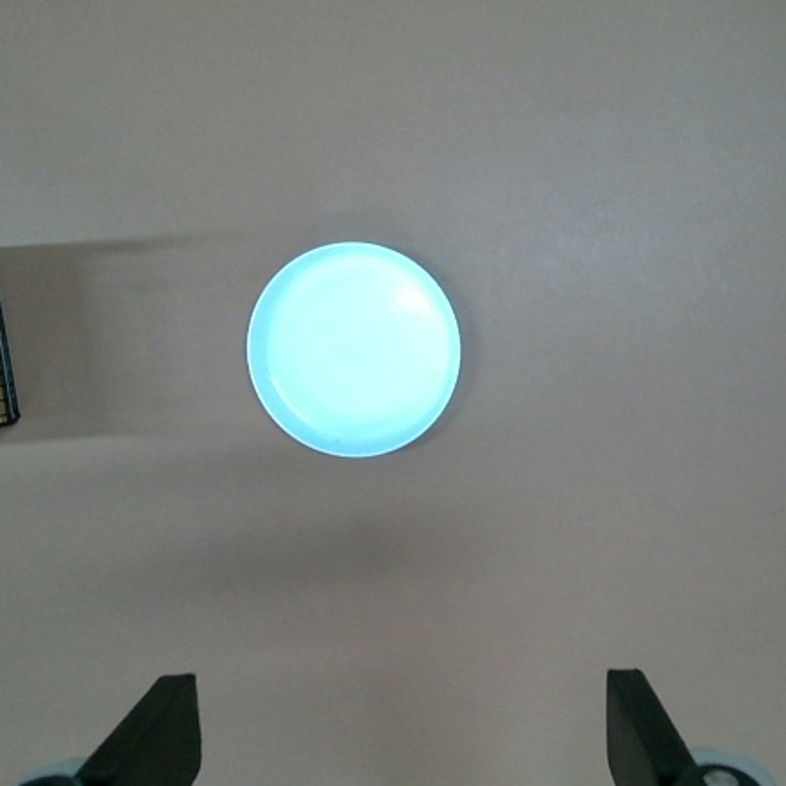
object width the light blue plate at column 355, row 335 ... 184 mm.
